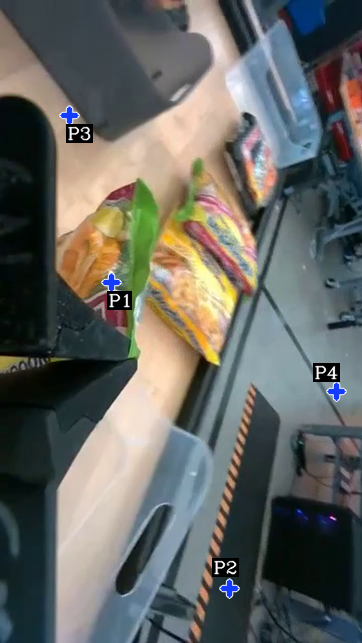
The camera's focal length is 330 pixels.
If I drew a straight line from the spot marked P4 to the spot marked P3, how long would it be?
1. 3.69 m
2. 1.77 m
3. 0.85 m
1.
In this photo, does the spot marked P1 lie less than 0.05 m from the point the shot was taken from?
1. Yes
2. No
2.
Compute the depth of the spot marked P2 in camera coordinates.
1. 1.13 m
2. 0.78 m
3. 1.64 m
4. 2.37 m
3.
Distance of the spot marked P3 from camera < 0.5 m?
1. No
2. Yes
2.
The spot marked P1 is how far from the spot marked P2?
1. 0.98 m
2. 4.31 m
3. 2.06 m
3.
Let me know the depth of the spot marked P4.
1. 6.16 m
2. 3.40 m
2.
